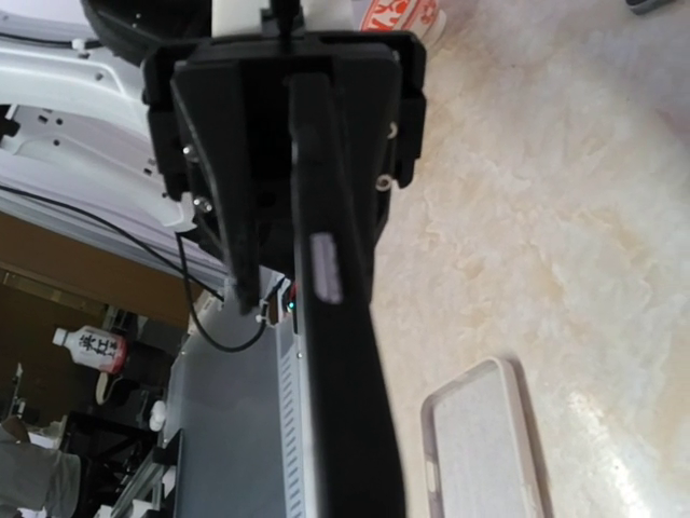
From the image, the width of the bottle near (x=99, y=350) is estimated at 0.07 m.
